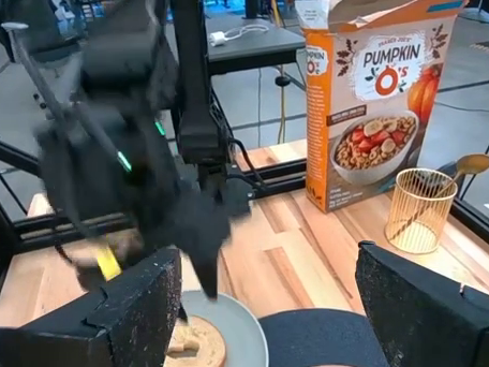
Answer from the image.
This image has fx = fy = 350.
The z-distance from the camera to the amber tumbler at <426, 191> is 0.514 metres.
Along its longest axis, the amber tumbler at <426, 191> measures 0.126 metres.
